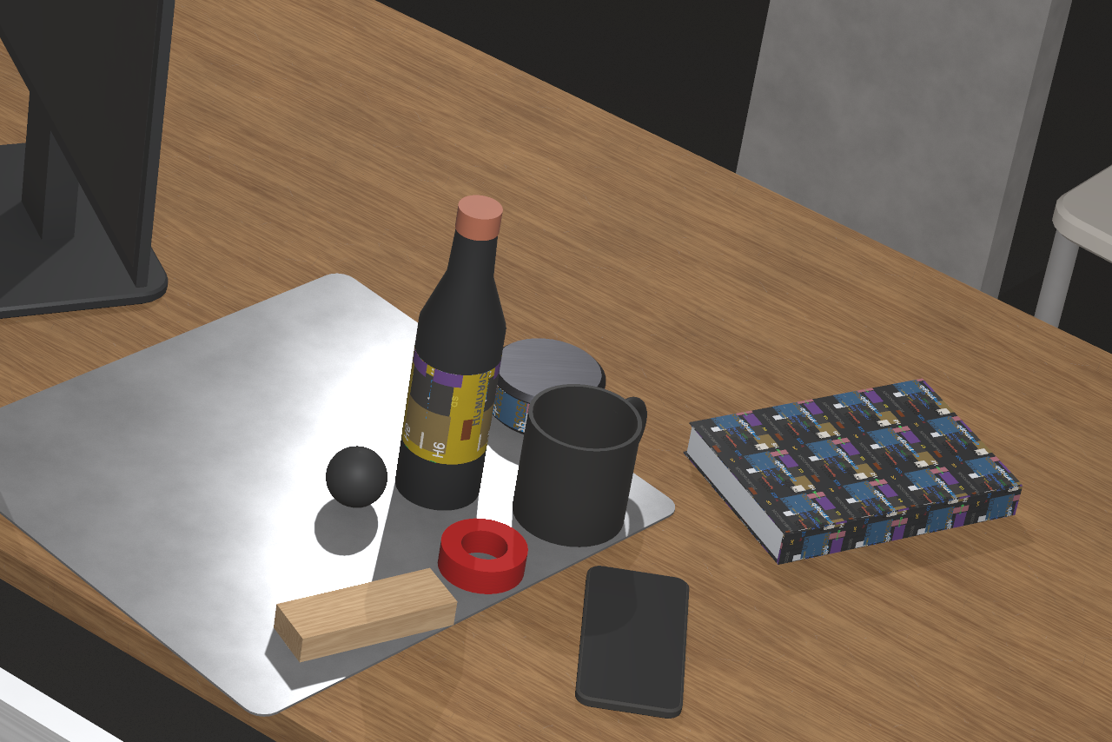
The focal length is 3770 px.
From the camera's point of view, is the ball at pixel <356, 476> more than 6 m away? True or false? False.
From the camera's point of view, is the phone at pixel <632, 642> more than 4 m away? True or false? False.
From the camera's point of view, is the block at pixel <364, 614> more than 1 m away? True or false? True.
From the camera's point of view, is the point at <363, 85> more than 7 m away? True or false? False.
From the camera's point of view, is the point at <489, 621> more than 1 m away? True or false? True.
